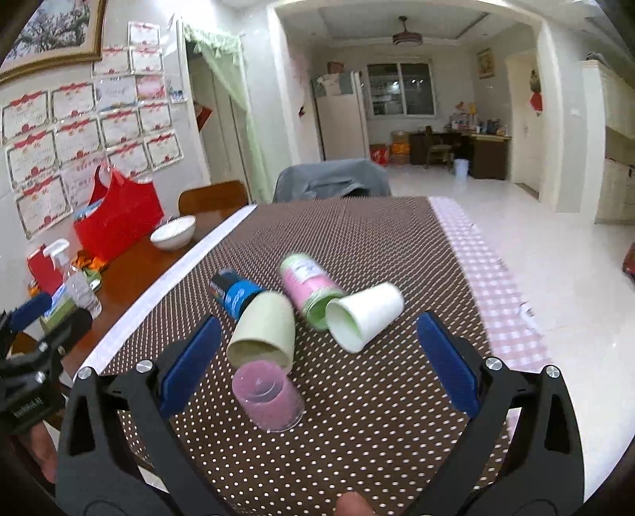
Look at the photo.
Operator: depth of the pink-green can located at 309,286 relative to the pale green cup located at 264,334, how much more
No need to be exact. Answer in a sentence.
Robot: The offset in depth of the pink-green can located at 309,286 relative to the pale green cup located at 264,334 is 0.08 meters.
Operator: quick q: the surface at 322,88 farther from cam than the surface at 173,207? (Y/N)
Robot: Y
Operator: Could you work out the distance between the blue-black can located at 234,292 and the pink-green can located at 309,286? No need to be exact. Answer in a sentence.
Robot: Taking depth into account, the blue-black can located at 234,292 and the pink-green can located at 309,286 are 0.11 meters apart.
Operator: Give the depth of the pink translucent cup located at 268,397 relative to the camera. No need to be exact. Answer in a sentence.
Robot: The estimated depth of the pink translucent cup located at 268,397 from the camera is 0.19 meters.
